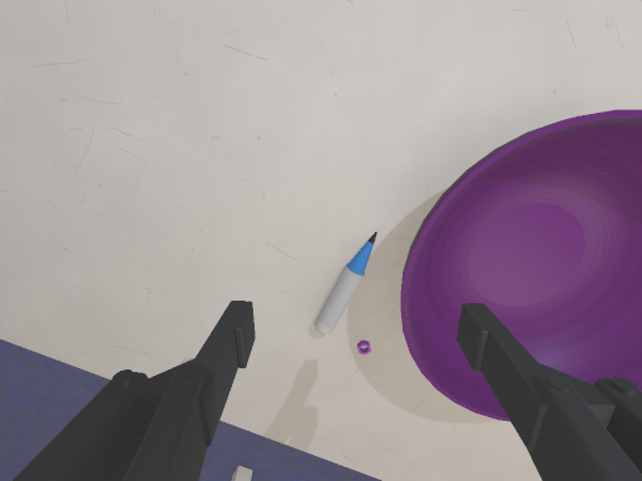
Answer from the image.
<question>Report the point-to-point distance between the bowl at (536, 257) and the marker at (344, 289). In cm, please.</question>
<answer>About 13.6 centimetres</answer>
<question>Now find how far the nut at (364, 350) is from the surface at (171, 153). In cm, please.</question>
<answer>About 20.0 centimetres</answer>
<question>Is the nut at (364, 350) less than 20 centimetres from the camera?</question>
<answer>No</answer>
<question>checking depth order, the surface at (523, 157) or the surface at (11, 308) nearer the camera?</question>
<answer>The surface at (523, 157)</answer>
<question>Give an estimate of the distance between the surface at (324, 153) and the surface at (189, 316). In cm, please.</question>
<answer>About 16.0 centimetres</answer>
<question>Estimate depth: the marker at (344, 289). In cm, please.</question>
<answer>About 24.1 centimetres</answer>
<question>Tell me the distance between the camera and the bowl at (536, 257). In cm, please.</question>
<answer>About 24.2 centimetres</answer>
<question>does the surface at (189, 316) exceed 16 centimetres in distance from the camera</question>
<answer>Yes</answer>
